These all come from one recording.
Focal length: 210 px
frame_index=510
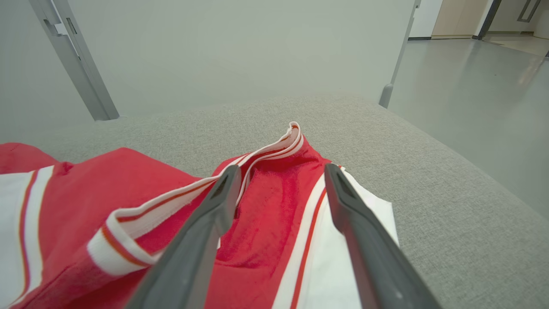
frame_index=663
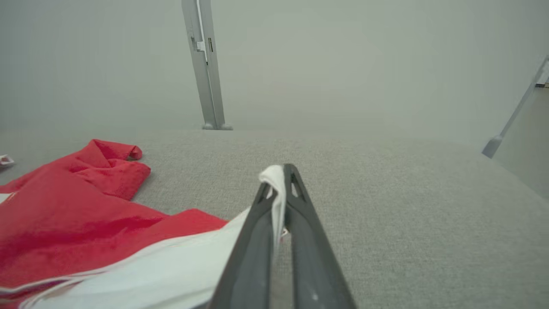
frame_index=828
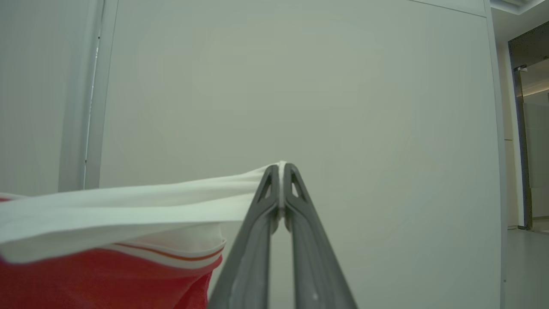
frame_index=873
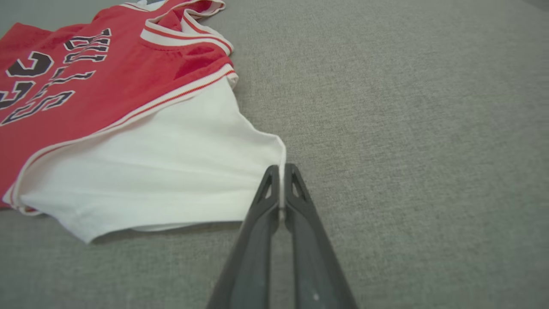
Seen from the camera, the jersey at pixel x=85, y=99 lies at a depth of 16.4 cm.
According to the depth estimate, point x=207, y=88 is 15.1 cm from the camera.
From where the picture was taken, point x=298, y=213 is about 7.4 cm away.
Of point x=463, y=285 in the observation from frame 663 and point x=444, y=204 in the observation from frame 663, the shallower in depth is point x=463, y=285 in the observation from frame 663.
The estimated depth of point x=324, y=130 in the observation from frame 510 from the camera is 30.2 cm.
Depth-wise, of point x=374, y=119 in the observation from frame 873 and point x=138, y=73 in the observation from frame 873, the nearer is point x=374, y=119 in the observation from frame 873.
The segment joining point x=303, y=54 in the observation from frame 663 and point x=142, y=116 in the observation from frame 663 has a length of 57.6 cm.
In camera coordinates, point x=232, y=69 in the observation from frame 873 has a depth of 15.8 cm.
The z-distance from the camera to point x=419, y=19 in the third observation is 56.7 cm.
